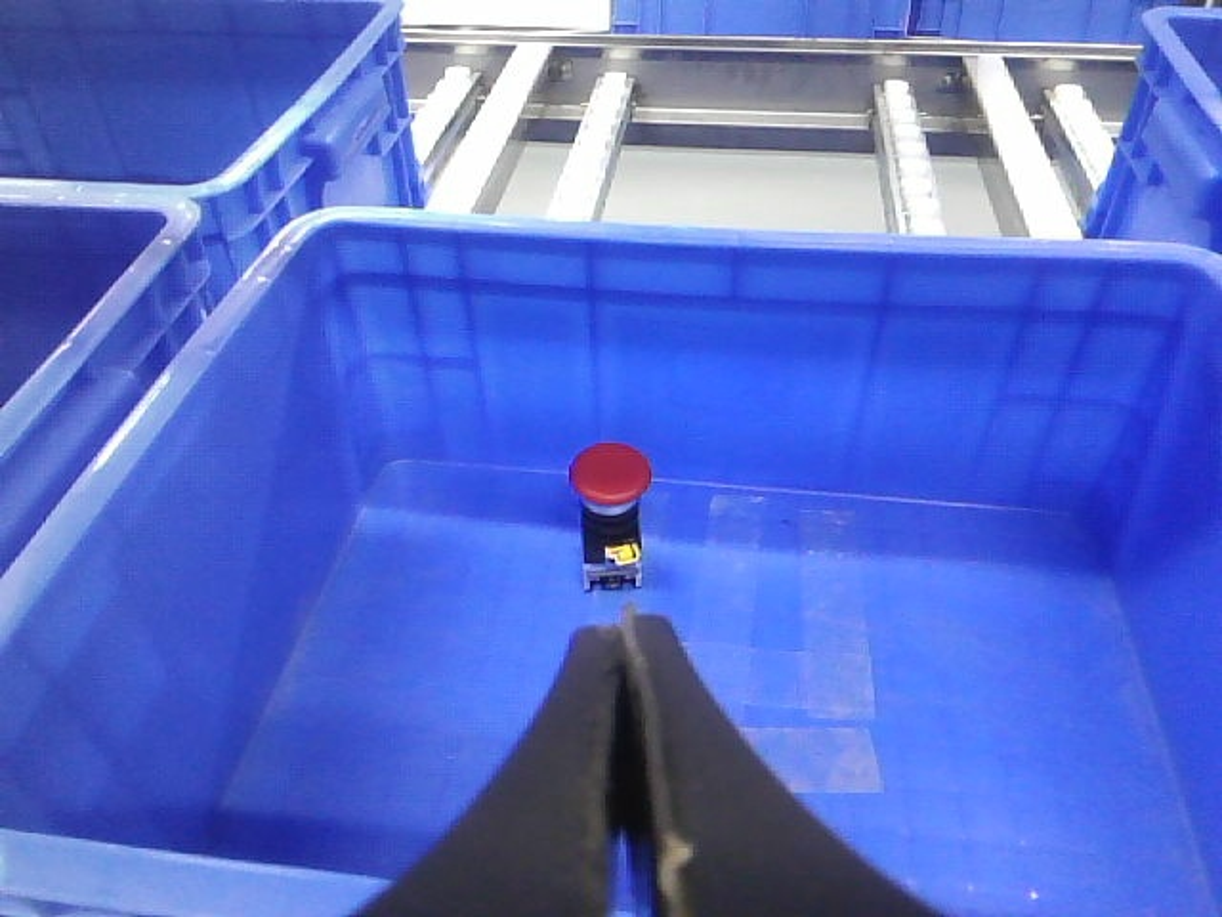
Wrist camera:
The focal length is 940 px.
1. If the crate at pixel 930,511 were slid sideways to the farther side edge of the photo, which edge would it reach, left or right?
Left
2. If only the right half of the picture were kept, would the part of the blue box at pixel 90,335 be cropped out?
Yes
